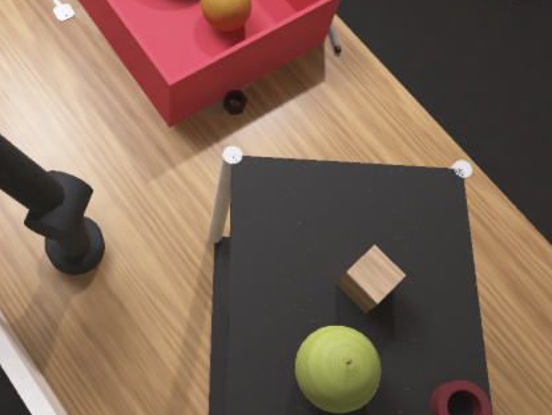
Depth reading at the block near (370, 279)?
A. 3 inches
B. 24 inches
C. 6 inches
D. 12 inches
Answer: B. 24 inches
The surface at (232, 1) is how far from the camera?
A. 83 inches
B. 38 inches
C. 8 inches
D. 18 inches
Answer: B. 38 inches
Depth estimate for the surface at (123, 69), please.
A. 24 inches
B. 39 inches
Answer: B. 39 inches
